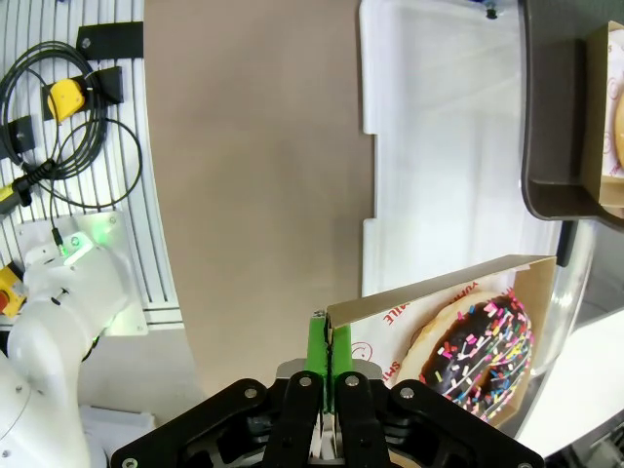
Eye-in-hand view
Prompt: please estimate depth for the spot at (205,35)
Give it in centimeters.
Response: 32.8cm

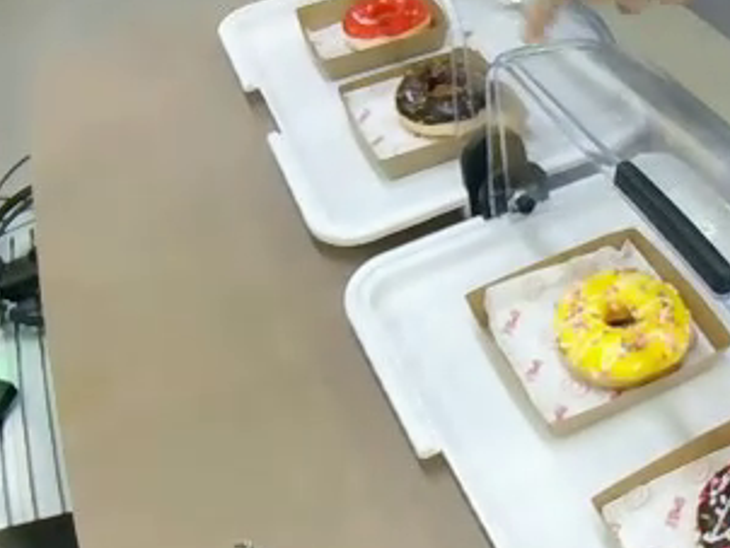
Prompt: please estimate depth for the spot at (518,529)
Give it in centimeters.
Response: 50.7cm

